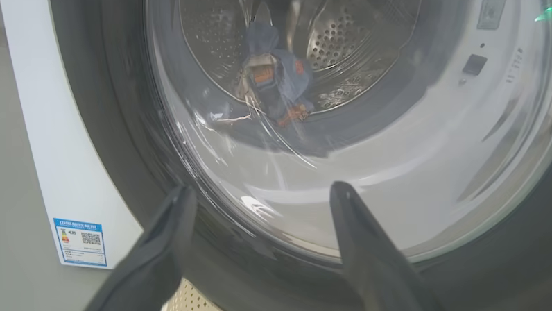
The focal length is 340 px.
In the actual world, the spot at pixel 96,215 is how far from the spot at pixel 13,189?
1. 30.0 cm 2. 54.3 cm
1
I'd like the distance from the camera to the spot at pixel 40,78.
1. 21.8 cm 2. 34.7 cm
2
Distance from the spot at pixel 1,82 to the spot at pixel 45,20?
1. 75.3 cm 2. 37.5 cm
1
